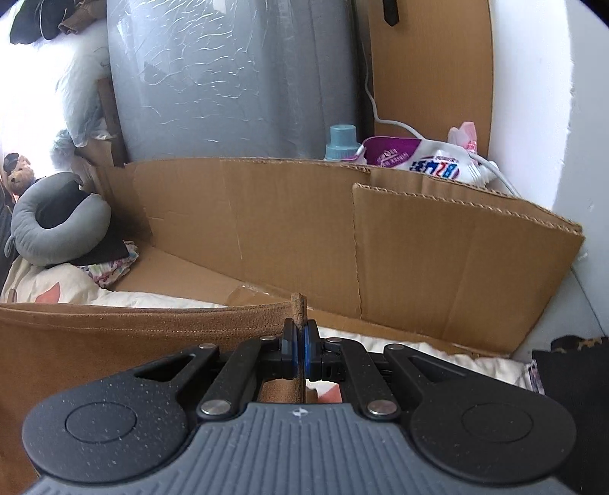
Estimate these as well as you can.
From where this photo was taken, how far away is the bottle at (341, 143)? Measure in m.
0.391 m
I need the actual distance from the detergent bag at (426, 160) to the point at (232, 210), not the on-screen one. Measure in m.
0.290 m
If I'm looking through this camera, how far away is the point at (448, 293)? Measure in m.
0.291 m
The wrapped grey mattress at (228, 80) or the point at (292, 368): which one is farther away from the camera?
the wrapped grey mattress at (228, 80)
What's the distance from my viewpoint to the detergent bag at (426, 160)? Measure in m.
0.304 m
